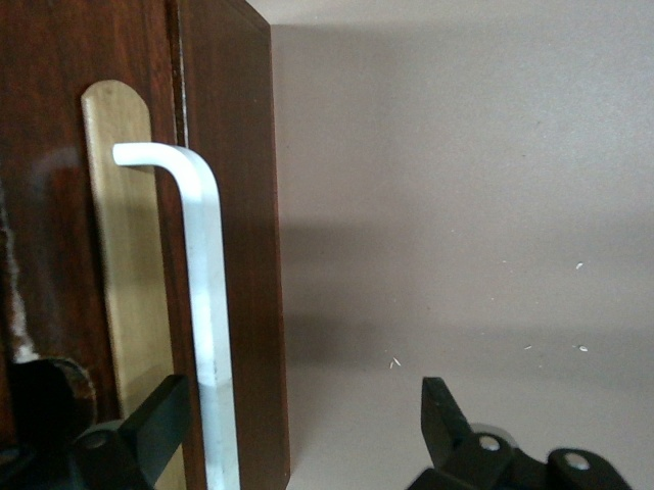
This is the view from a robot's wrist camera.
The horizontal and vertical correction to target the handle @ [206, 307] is 3.2cm to the left and 4.5cm up.
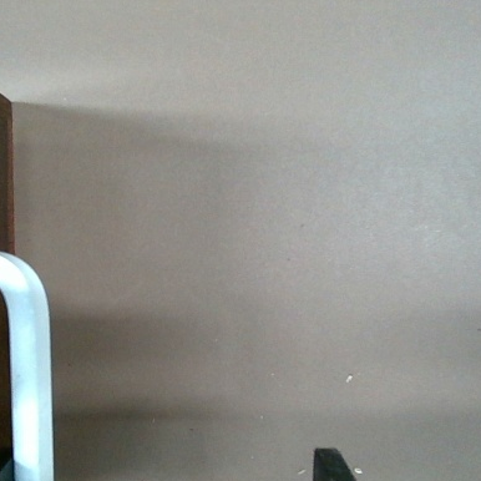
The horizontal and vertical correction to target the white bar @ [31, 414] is 3.8cm to the left and 3.1cm up.
